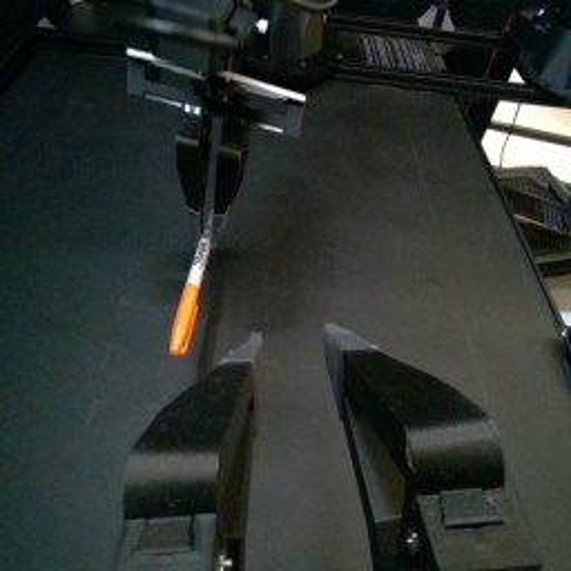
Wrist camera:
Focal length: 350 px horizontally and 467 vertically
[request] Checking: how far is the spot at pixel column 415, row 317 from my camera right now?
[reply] 0.378m
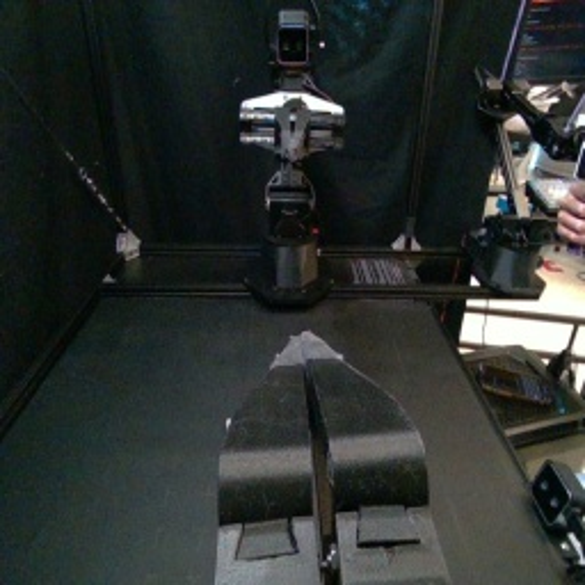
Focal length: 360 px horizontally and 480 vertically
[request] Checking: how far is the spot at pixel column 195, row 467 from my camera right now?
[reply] 0.482m
